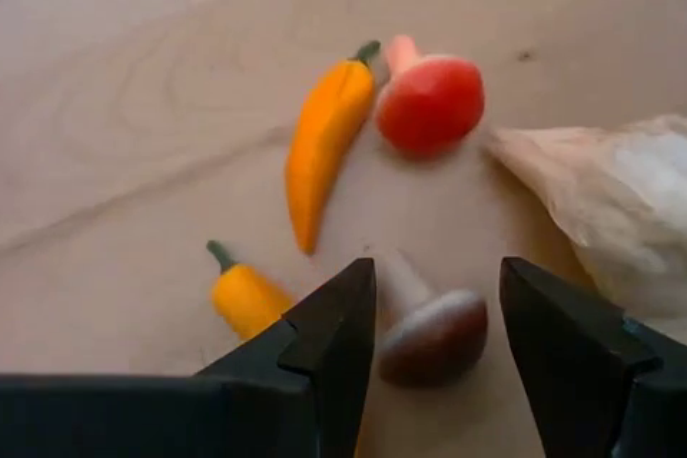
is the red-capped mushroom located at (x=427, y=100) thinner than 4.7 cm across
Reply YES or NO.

YES

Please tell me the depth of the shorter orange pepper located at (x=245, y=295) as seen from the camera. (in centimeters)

~10.8 cm

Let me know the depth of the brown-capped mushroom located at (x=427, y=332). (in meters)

~0.106 m

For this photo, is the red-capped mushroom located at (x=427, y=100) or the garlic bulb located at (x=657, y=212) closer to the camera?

the garlic bulb

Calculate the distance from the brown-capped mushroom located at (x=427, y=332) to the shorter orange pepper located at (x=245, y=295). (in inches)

~1.7 in

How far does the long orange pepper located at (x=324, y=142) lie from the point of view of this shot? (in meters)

~0.119 m

